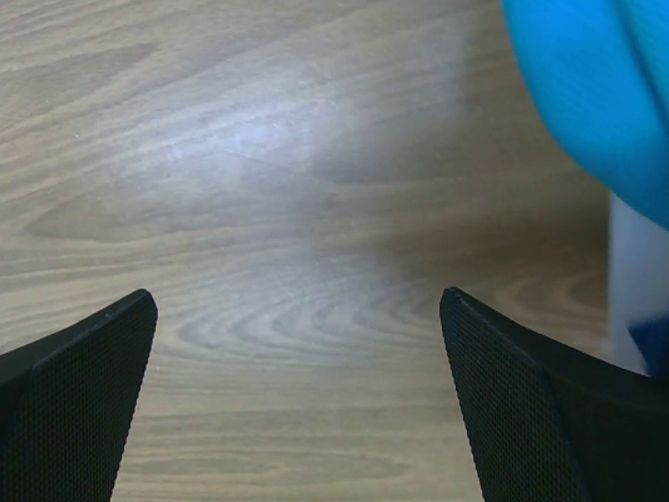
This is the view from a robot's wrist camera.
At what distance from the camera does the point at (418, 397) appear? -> That's 8.7 in.
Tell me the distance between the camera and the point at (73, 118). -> The camera is 9.0 in from the point at (73, 118).
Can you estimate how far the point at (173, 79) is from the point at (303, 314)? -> I'd say 4.7 in.
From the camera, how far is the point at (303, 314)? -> Roughly 8.9 in from the viewpoint.
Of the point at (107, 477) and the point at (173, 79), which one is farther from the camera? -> the point at (173, 79)
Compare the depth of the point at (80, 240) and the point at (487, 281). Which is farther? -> The more distant is the point at (80, 240).
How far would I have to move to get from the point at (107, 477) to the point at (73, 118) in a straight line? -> 7.1 in or so.
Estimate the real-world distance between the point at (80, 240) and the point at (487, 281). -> Around 7.7 in.
